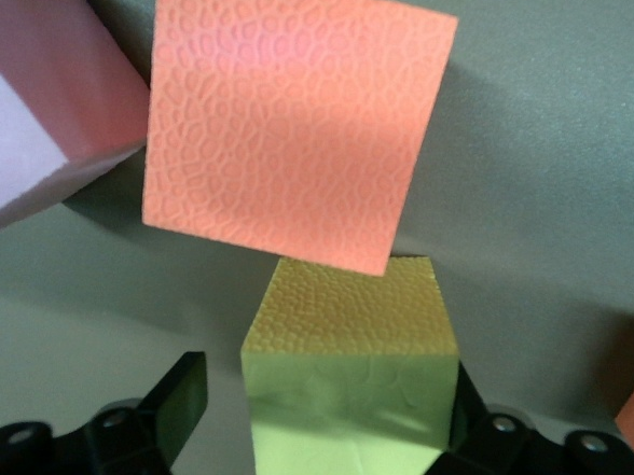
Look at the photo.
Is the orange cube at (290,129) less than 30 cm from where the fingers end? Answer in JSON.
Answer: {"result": true}
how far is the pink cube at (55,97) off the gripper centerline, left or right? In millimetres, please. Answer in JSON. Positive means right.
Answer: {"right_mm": -63}
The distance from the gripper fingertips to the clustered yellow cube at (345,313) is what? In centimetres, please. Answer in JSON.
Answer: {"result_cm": 4.9}
